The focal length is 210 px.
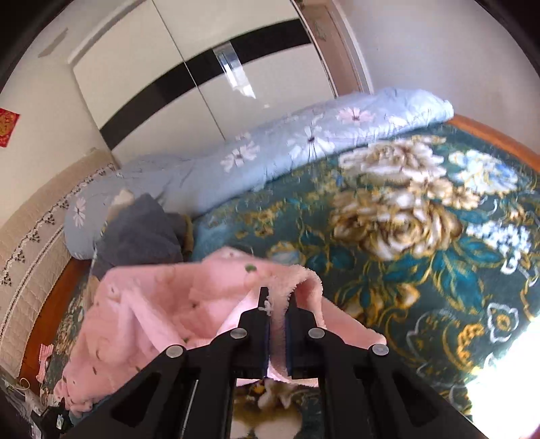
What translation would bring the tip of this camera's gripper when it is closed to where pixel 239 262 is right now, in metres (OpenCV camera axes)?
(-0.054, 0.001, 0.185)

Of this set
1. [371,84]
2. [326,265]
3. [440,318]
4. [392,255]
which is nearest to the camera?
[440,318]

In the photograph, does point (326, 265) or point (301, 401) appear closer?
point (301, 401)

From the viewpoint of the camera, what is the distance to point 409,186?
0.335 m

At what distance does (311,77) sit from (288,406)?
1927mm

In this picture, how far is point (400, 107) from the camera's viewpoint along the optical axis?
0.505 meters

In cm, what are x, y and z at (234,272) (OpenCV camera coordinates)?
(-5.9, 5.2, 30.5)

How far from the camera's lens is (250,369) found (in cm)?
6.6

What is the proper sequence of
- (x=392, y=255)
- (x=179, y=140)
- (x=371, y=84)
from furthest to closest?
(x=371, y=84), (x=179, y=140), (x=392, y=255)

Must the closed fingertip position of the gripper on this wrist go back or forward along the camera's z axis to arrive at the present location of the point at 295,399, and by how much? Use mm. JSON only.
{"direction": "forward", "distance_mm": 41}

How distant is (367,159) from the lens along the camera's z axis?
473mm

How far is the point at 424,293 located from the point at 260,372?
0.223m

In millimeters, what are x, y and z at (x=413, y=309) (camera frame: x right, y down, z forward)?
(159, 81, 187)

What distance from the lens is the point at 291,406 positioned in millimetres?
165

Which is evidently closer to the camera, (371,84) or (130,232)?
(130,232)

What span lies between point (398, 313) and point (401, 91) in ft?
2.795

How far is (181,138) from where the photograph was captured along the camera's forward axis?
1517 millimetres

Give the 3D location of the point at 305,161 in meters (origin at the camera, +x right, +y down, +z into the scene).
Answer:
(0.089, -0.218, 0.556)

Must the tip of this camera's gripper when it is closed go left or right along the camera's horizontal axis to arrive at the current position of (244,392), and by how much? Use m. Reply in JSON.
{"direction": "left", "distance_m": 0.036}

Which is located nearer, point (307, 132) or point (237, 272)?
point (237, 272)

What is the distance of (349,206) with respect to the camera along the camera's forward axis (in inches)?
14.39

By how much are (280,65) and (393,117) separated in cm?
129.3

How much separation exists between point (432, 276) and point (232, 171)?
1.979 ft

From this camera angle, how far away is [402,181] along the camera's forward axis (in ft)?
1.165

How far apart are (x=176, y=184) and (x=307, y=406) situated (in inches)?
35.49

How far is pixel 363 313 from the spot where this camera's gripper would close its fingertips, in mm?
144

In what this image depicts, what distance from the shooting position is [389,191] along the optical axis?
0.352 meters
